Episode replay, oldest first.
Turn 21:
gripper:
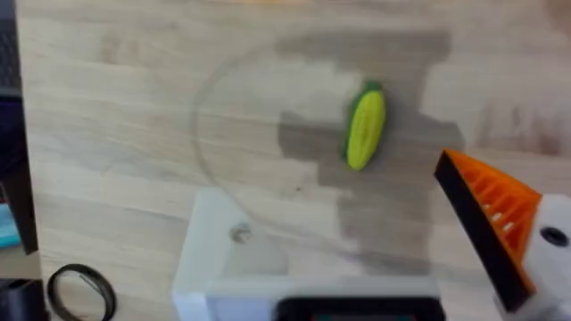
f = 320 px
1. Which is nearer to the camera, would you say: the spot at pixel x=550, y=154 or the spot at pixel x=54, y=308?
the spot at pixel x=550, y=154
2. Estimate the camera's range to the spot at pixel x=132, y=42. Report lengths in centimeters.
41.3 cm
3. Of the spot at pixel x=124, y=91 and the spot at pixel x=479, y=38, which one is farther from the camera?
the spot at pixel x=124, y=91
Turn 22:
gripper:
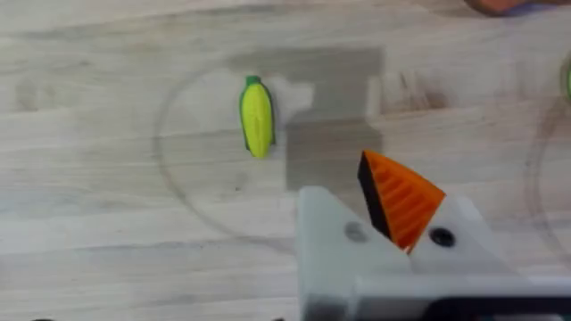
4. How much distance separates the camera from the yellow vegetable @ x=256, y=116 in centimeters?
35.3 cm
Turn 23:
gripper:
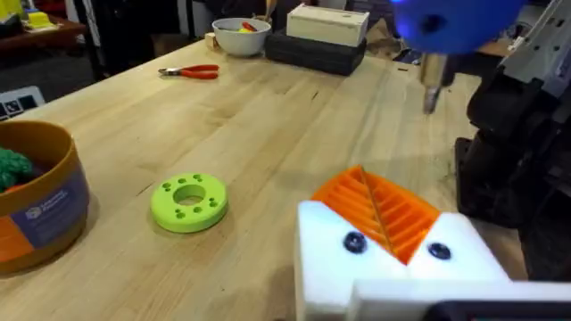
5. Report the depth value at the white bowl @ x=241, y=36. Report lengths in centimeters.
79.4 cm
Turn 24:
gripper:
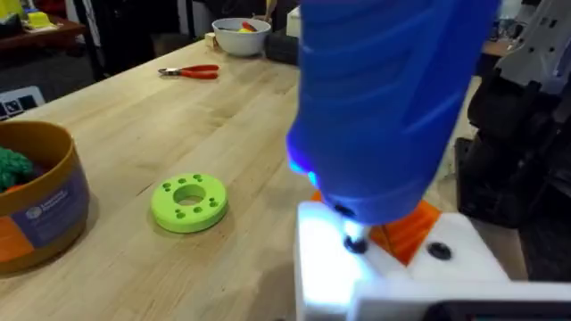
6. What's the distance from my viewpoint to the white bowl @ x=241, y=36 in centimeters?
79.4 cm
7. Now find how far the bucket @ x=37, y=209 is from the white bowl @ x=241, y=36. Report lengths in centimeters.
63.0 cm
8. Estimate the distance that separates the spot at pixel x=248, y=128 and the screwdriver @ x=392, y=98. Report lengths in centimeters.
47.6 cm
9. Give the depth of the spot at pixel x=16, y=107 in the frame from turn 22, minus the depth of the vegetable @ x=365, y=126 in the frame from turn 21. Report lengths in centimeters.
10.1 cm
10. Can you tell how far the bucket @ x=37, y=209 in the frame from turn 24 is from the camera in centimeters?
28.4 cm
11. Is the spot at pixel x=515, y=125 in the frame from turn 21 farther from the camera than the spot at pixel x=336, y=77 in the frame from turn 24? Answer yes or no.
yes
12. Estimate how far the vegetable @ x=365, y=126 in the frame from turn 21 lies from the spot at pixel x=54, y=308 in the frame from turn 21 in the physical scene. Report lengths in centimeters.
49.4 cm
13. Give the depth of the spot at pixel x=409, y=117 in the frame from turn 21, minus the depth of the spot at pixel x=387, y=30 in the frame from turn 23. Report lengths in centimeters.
-121.4 cm
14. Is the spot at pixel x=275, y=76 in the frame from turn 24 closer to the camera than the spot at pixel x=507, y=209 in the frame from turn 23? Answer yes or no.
no
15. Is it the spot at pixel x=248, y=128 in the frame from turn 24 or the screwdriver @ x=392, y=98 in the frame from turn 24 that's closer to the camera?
the screwdriver @ x=392, y=98 in the frame from turn 24
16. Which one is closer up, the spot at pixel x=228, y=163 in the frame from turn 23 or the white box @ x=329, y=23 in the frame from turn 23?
the spot at pixel x=228, y=163 in the frame from turn 23
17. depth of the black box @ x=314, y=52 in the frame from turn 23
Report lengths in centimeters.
79.0 cm
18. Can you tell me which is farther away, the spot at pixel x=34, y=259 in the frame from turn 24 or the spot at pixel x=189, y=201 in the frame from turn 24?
the spot at pixel x=189, y=201 in the frame from turn 24
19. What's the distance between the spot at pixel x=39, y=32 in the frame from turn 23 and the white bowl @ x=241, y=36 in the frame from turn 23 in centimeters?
100.9 cm
